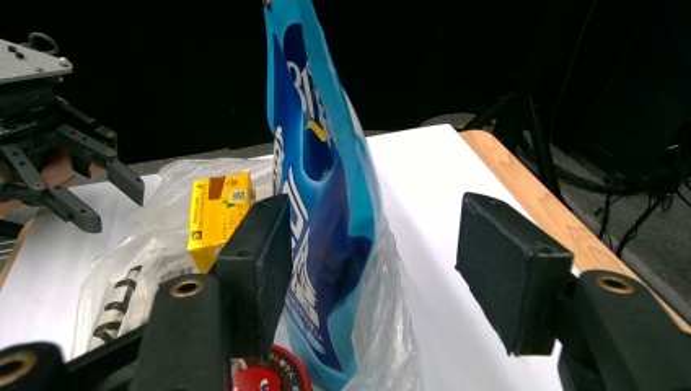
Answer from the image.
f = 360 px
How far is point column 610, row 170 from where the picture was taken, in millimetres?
1382
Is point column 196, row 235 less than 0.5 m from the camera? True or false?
True
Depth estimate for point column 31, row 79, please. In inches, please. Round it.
11
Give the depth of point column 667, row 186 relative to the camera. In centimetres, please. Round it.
129
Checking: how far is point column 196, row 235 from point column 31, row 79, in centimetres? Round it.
19
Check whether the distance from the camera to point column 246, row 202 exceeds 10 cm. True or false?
True
